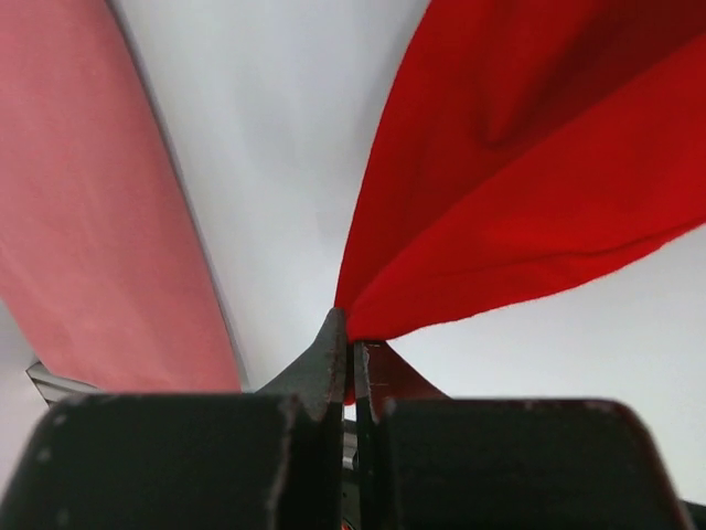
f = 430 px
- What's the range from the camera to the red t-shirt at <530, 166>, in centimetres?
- 13.9 cm
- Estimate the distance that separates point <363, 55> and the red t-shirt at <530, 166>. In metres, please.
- 0.076 m
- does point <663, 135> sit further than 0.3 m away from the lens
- no
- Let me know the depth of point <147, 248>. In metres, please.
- 0.251 m
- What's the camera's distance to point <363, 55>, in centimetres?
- 16.4 cm
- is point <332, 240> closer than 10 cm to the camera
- no
